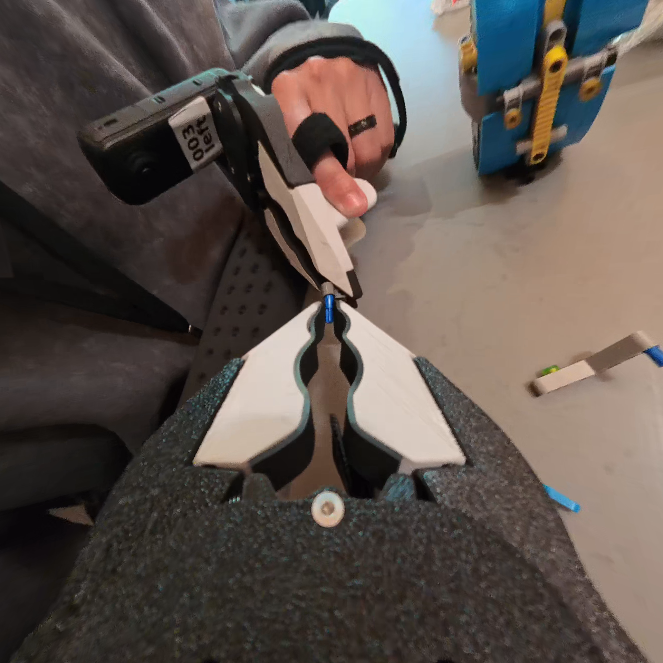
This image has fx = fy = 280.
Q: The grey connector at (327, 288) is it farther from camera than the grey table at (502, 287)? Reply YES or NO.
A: NO
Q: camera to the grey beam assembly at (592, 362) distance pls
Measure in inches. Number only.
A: 5.4
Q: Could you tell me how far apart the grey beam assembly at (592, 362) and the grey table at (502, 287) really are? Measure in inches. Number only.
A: 2.5
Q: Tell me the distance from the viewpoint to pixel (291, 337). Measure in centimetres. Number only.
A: 10.5
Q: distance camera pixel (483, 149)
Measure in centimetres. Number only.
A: 17.8
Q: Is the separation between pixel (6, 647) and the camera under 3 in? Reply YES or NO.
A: NO
